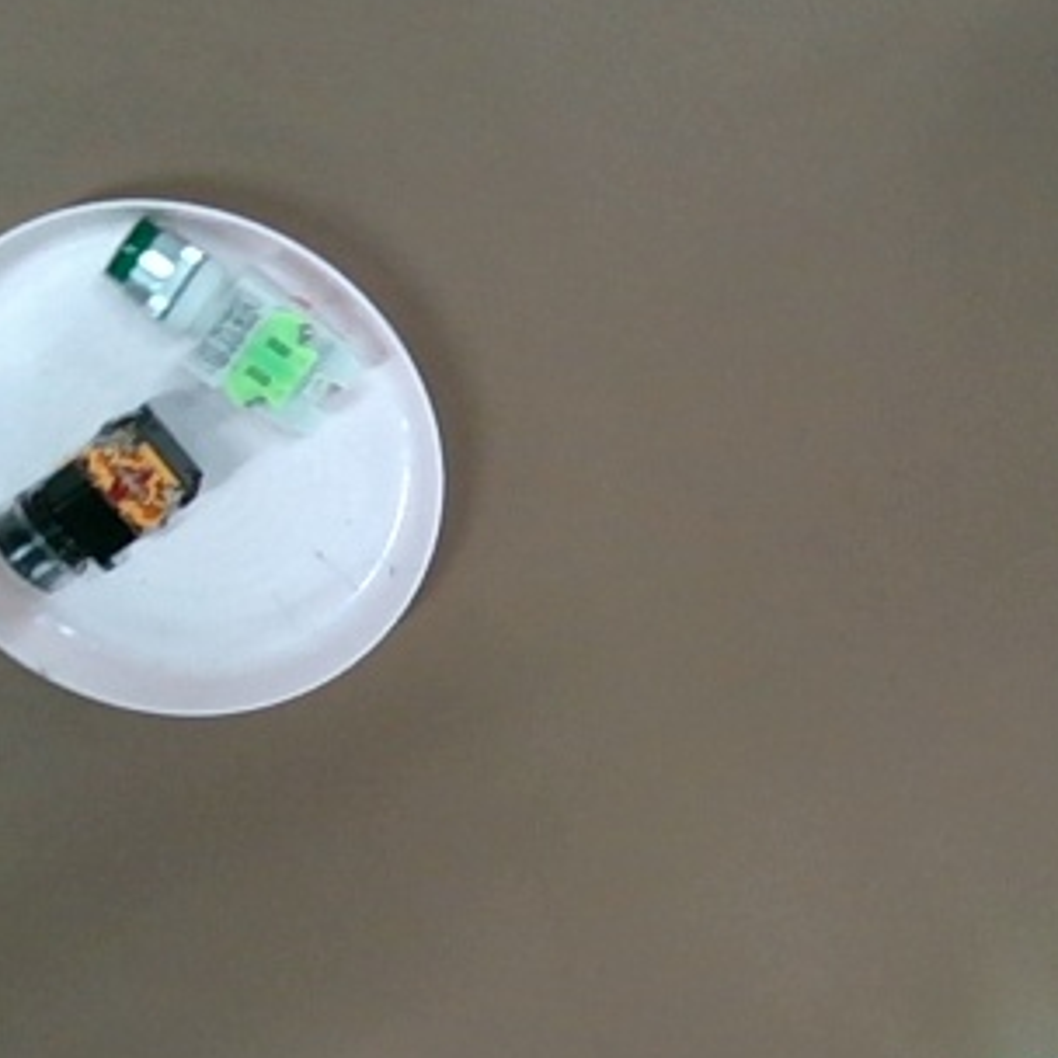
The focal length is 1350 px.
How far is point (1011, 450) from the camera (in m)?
0.526
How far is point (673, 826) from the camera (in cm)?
58.7
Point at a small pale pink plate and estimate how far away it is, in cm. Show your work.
Pixel: (304, 593)
Edges: (167, 203), (167, 715)
Span in pixels = 715 − 203 = 512 px
Physical span ≈ 18.5 cm
Distance from the camera = focal length × physical span ÷ span in pixels = 1350 × 18.5 ÷ 512 = 48.8 cm
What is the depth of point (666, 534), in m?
0.522
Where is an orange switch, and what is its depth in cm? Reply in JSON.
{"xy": [106, 492], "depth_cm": 45.4}
